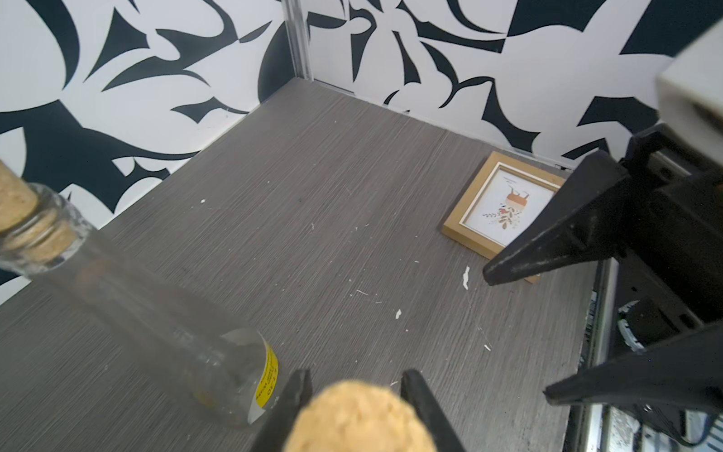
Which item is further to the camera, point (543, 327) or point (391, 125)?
point (391, 125)

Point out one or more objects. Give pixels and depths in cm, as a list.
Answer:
- cork (360, 441): 6.2 cm

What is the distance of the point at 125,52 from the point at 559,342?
73.8cm

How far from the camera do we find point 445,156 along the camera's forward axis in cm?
58.6

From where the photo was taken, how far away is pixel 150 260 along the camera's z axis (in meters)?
0.468

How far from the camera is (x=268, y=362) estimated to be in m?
0.274

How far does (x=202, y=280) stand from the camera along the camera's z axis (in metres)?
0.447

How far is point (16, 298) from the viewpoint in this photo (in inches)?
17.18

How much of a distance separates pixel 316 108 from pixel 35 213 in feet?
2.080

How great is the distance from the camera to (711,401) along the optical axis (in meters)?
0.112

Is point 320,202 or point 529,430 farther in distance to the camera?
point 320,202

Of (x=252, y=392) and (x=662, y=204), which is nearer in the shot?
(x=662, y=204)

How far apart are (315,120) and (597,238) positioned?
590 millimetres

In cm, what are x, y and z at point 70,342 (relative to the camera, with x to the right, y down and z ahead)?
(-39.1, 14.5, 39.8)

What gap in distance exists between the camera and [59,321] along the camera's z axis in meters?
0.414

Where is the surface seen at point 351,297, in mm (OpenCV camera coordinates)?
(-14, 92, 427)

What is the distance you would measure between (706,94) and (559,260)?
0.119 metres

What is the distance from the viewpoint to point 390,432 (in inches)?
2.56
